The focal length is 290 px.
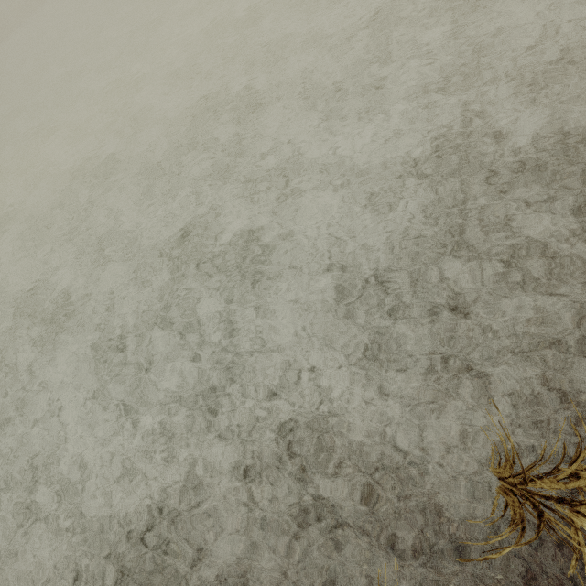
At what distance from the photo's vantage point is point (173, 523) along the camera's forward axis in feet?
13.1

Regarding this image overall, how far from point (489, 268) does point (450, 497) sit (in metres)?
2.73

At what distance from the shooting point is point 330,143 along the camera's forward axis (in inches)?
237

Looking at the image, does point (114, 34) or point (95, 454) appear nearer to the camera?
point (95, 454)

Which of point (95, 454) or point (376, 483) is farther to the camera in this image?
point (95, 454)

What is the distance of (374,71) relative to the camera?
21.1 feet

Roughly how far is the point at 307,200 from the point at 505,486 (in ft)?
16.1

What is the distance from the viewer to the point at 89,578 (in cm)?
413

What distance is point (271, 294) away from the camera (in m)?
5.01

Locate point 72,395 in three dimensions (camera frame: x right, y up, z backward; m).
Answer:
(-4.36, -2.02, -5.80)

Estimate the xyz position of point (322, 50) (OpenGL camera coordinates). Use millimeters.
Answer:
(777, 6325, -7652)

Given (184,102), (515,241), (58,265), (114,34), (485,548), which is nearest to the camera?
(485,548)

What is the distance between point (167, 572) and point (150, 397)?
2359 millimetres

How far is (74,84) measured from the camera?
16.4m

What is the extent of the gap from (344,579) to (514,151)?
5.98 m

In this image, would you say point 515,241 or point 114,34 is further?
point 114,34

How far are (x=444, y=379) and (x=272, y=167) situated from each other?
5.31 metres

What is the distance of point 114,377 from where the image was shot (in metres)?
5.57

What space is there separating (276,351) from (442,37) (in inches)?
283

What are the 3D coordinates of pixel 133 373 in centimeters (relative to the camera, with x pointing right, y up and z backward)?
(-297, -149, -545)

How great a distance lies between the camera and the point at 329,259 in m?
4.86

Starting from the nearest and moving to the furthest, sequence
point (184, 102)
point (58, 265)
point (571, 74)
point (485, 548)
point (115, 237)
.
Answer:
point (485, 548) → point (571, 74) → point (115, 237) → point (58, 265) → point (184, 102)

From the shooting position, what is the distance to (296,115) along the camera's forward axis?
6906 millimetres
